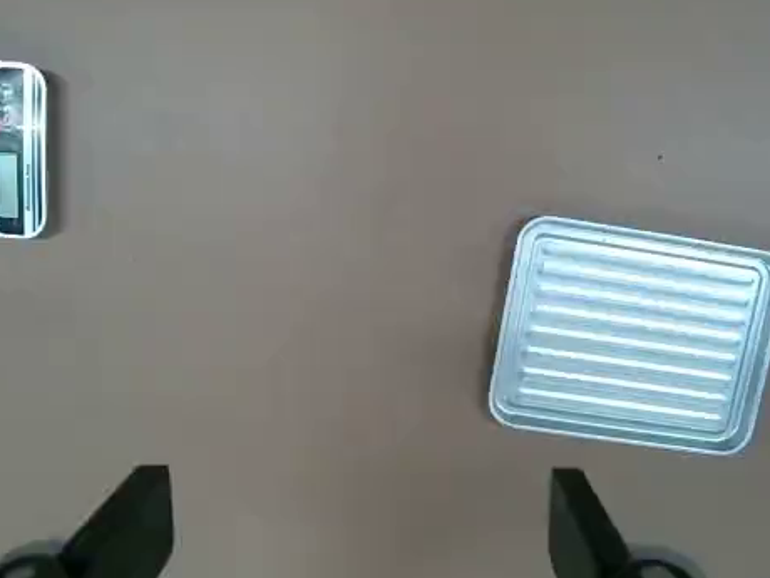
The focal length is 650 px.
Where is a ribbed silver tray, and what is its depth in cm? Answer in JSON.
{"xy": [640, 334], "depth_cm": 60.7}
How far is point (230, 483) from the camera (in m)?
0.62
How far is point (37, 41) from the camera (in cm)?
55.6
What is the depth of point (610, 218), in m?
0.59
